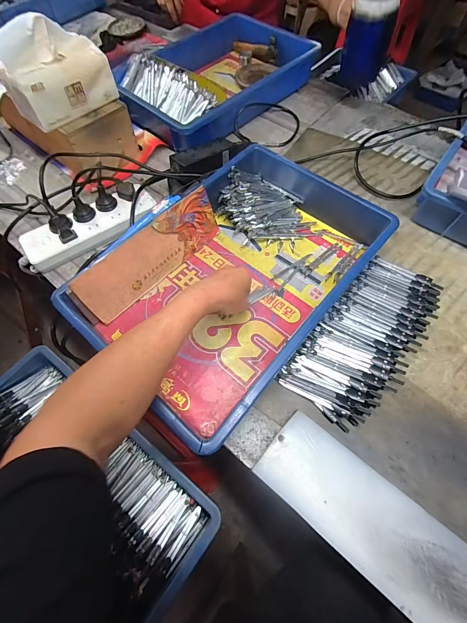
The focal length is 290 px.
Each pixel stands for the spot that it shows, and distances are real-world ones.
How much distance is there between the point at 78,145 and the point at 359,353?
1.876ft

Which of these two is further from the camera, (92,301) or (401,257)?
(401,257)

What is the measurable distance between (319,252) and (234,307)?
214 millimetres

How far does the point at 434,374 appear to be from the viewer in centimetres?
39.8

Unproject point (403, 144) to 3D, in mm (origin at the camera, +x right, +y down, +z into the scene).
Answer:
(360, -353, 609)

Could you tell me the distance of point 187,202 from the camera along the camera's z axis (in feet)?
1.451

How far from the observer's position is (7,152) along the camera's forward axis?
1.941ft

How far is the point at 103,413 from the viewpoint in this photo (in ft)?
0.760

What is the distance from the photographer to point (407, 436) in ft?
1.192

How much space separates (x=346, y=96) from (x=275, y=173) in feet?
1.200

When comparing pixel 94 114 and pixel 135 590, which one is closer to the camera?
pixel 135 590

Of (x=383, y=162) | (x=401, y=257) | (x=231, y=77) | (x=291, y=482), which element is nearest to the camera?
(x=291, y=482)

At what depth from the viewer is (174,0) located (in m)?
0.786

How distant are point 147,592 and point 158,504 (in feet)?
0.340

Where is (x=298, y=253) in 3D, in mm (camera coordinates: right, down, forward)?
(110, -98, 488)

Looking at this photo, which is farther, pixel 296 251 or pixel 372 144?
pixel 372 144

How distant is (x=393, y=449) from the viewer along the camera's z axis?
1.165 feet

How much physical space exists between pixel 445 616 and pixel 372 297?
351 millimetres

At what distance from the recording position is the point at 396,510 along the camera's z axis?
12.50 inches

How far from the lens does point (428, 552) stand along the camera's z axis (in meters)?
0.299

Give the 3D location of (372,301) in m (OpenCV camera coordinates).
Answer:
(0.209, -0.016, 0.433)

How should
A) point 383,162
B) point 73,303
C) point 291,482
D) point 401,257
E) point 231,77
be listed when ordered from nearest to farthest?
point 291,482 → point 73,303 → point 401,257 → point 383,162 → point 231,77

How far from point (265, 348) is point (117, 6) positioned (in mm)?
1192
